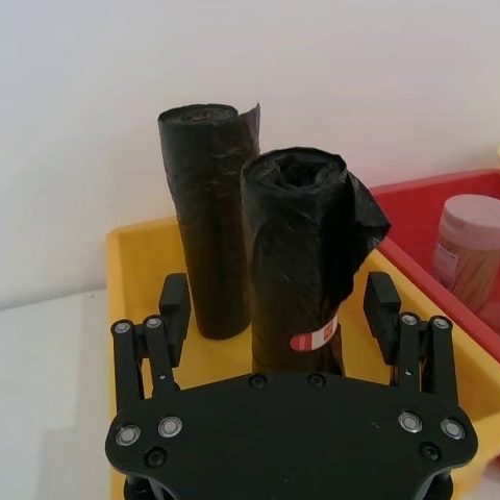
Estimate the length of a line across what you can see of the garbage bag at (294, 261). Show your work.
Physical size ~ 4.9 cm
Endpoints: (247, 263), (365, 259)
Size in pixels = sqrt((365 - 247)**2 + (263 - 259)**2) = 118 px
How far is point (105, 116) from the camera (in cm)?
30.2
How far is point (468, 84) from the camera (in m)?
0.415
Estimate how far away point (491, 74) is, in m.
0.420
